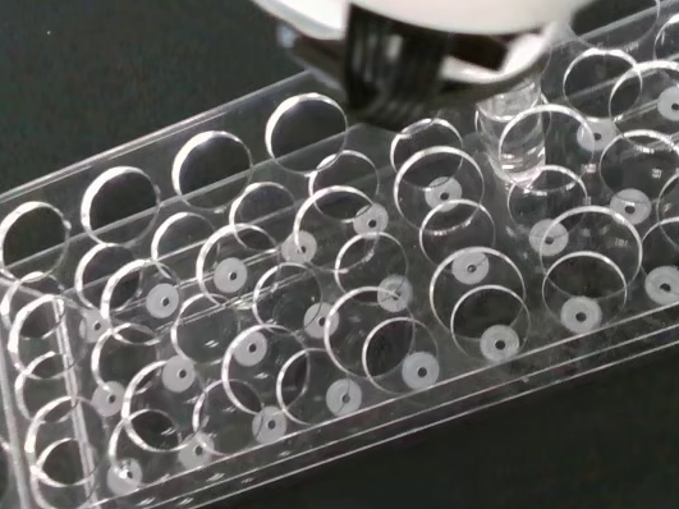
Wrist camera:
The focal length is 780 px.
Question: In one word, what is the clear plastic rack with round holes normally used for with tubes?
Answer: Holding

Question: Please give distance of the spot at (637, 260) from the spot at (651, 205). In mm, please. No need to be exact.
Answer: 17

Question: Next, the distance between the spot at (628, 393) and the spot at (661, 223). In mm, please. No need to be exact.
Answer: 49

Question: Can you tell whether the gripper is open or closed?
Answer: No, the blurry part at the top edge doesn't show clearly whether it is open or closed.

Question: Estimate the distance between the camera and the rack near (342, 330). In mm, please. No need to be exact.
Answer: 234

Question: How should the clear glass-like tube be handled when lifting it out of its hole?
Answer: Grip gently and lift straight up.

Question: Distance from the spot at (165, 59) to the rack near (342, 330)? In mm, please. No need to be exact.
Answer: 120

